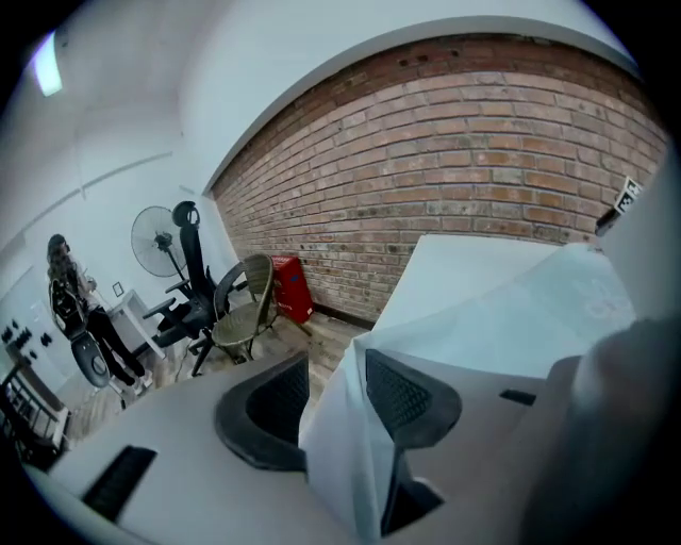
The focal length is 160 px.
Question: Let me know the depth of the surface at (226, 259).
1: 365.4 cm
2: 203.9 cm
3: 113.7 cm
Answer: 2

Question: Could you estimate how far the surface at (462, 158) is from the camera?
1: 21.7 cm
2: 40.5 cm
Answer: 2

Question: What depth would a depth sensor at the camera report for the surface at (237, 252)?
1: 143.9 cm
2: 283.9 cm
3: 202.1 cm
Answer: 3

